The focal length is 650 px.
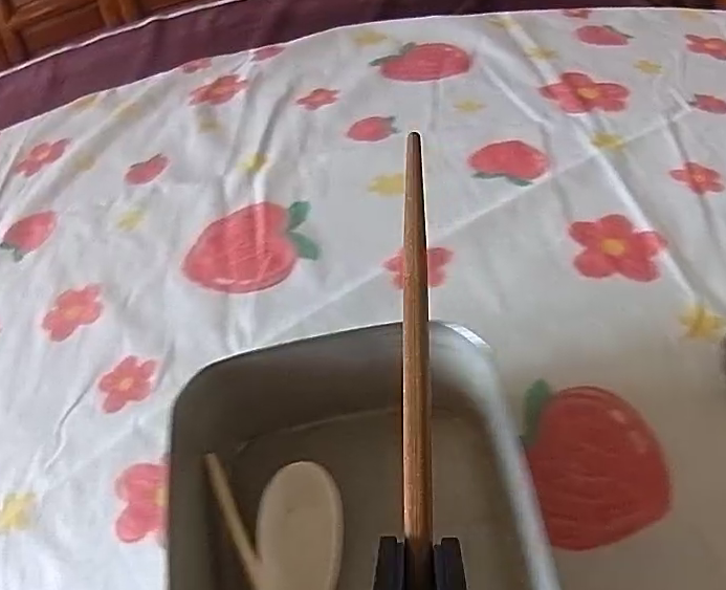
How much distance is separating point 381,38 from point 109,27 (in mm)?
818

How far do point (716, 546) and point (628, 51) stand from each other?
43.9 centimetres

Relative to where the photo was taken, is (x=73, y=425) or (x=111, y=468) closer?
(x=111, y=468)

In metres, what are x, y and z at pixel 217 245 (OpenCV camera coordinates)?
(-0.088, -0.031, 0.384)

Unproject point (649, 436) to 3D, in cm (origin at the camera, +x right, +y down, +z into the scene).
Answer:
(12.3, 5.8, 25.3)

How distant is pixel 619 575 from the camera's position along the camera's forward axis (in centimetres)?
21.3

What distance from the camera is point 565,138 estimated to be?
1.355ft

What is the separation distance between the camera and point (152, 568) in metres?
0.24

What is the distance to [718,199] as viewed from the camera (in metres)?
0.35

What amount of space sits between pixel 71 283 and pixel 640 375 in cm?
33.8

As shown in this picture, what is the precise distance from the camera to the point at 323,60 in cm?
54.7

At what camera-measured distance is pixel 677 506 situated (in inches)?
8.96

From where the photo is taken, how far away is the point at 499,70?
49.2 centimetres

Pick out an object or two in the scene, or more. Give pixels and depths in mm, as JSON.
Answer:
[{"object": "cream spoon", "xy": [301, 524], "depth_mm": 226}, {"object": "long brown chopstick", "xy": [413, 314], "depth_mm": 148}, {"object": "white cloth", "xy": [107, 189], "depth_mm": 458}, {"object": "grey tray", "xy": [316, 353], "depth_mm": 250}, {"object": "pale chopstick", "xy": [243, 550], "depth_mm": 226}]

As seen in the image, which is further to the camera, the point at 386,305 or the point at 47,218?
the point at 47,218

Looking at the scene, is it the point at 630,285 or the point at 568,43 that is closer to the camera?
the point at 630,285

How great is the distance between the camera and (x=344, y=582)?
22.8cm

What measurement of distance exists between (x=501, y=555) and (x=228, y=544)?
10.7cm
